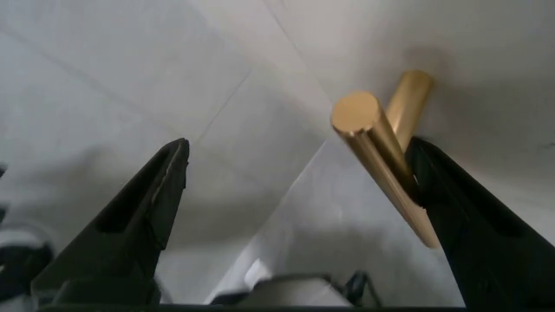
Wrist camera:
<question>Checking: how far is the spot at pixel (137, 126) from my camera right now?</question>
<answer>545 mm</answer>
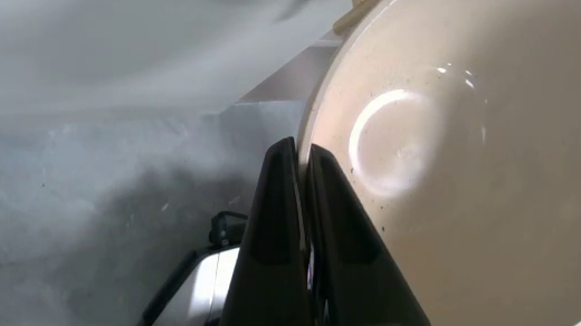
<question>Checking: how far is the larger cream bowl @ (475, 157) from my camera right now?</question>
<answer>201 mm</answer>
